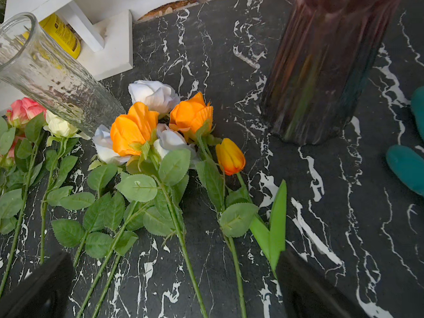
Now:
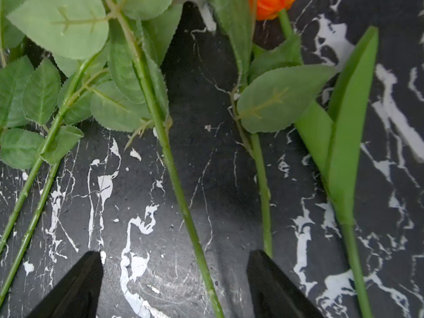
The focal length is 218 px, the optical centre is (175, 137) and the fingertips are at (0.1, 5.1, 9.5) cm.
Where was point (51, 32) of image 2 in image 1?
[131, 191]
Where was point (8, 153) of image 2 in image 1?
[90, 247]
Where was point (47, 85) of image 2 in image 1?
[117, 206]
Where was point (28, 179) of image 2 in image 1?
[102, 265]
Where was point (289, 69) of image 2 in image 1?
[241, 204]
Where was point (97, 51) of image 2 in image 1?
[151, 199]
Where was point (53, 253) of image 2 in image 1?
out of view
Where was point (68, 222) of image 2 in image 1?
[124, 295]
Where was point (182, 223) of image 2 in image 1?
[195, 295]
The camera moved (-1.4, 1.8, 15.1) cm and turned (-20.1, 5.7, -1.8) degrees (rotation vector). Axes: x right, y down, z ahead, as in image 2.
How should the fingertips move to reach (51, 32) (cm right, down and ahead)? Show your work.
Same point in image 1: (131, 191)
Lens distortion: small, but non-square pixels can throw off triangulation
Depth by eye ≈ 11.8 cm
Right of the camera ≈ -6.7 cm
Down from the camera ≈ -5.3 cm
Offset = (right, down, depth) - fingertips = (-6.7, -5.3, 11.8) - (0.1, 5.1, 9.5) = (-6.8, -10.4, 2.3) cm
Between the fingers? no
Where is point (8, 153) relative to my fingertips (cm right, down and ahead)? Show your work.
Same point in image 1: (90, 247)
Lens distortion: small
Corrected for the turn = (90, 247) rotated by (20.1, -5.7, 1.8) degrees = (72, 162)
Parallax in x = 72 - 8 = 64 px
Pixels from centre = 72 - 175 = -103 px
Depth = (focal length * move right - pixels from centre * move ahead) / parallax = (218 * (-1.4) - (-103) * 15.1) / 64 = (-305.2 - (-1555.3)) / 64 = 1250.1 / 64 = 19.5 cm
Right of the camera = (x - centre x) * depth / focal length = (8 - 175) * 19.5 / 218 = -14.9 cm
Down from the camera = (y - centre y) * depth / focal length = (153 - 137) * 19.5 / 218 = 1.4 cm
Offset = (right, down, depth) - fingertips = (-14.9, 1.4, 19.5) - (0.1, 5.1, 9.5) = (-15.0, -3.7, 10.0) cm
Between the fingers? no
